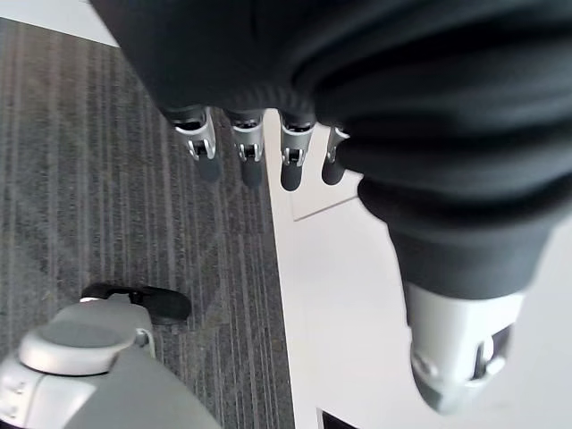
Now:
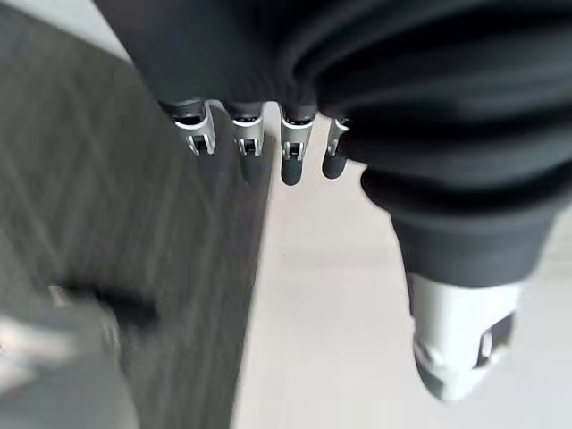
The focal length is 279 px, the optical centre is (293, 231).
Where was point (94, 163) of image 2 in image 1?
[89, 165]
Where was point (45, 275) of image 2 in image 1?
[72, 282]
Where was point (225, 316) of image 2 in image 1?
[254, 289]
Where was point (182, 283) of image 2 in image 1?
[205, 265]
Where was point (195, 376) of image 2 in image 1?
[239, 350]
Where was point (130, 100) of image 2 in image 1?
[108, 96]
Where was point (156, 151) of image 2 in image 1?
[146, 142]
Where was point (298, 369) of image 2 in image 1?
[337, 318]
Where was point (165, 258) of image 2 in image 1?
[182, 245]
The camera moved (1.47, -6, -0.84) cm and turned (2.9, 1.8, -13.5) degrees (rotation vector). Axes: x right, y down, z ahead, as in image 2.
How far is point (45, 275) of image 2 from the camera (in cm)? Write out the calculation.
Same point in image 1: (72, 282)
Lens distortion: small
Corrected for the turn = (72, 282) rotated by (-2.9, -1.8, 13.5) degrees = (48, 242)
Shift in y = 242 - 275 = -33 px
Pixels from centre = 242 - 231 = 11 px
Depth = (focal length * move down - pixels from centre * move ahead) / shift = (279 * (-6) - 11 * (-0.84)) / (-33) = (-1674 - (-9.24)) / (-33) = -1664.76 / (-33) = 50.4 cm
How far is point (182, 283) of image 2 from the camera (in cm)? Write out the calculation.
Same point in image 1: (205, 265)
Lens distortion: small
Corrected for the turn = (205, 265) rotated by (-2.9, -1.8, 13.5) degrees = (188, 257)
Shift in y = 257 - 283 = -26 px
Pixels from centre = 257 - 231 = 26 px
Depth = (focal length * move down - pixels from centre * move ahead) / shift = (279 * (-6) - 26 * (-0.84)) / (-26) = (-1674 - (-21.84)) / (-26) = -1652.16 / (-26) = 63.5 cm
